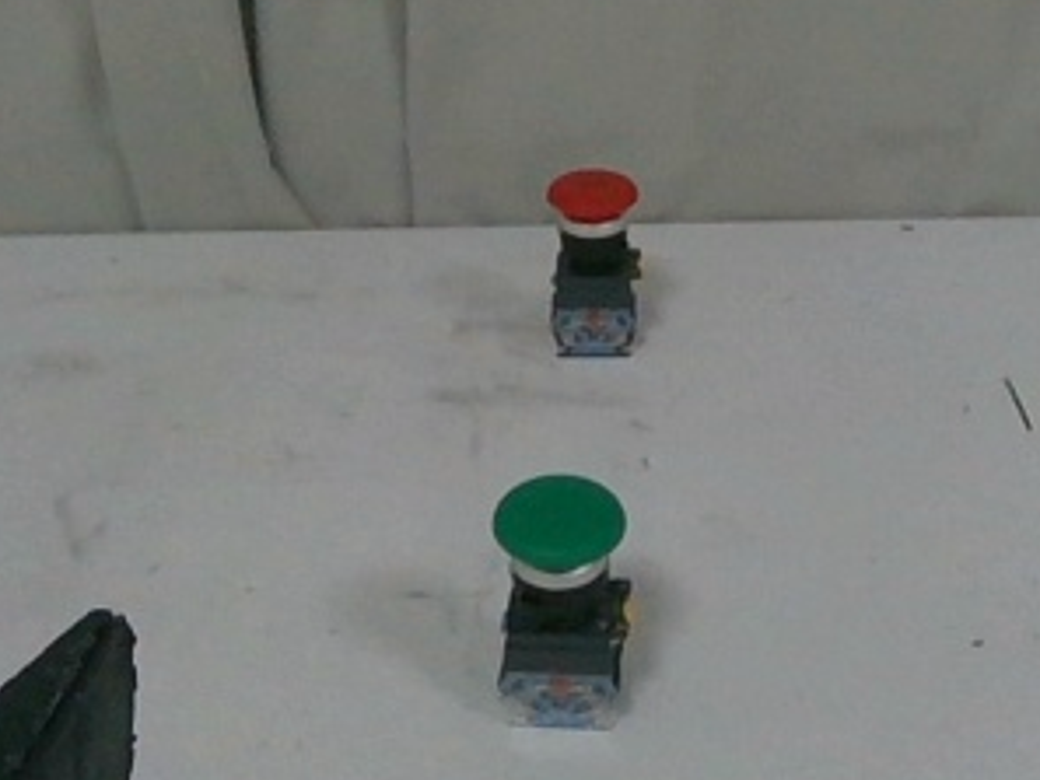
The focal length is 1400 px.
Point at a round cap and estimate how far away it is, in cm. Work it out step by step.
Pixel: (593, 197)
Endpoints: (548, 197), (635, 197)
Size in pixels = 635 − 548 = 87 px
Real size ≈ 3.6 cm
Distance from the camera = focal length × real size / size in pixels = 1400 × 3.6 / 87 = 57.9 cm
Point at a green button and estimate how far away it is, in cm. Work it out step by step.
Pixel: (562, 522)
Endpoints: (495, 524), (625, 524)
Size in pixels = 625 − 495 = 130 px
Real size ≈ 3.8 cm
Distance from the camera = focal length × real size / size in pixels = 1400 × 3.8 / 130 = 40.9 cm
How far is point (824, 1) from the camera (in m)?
0.634
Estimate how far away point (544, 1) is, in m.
0.632
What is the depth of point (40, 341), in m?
0.634
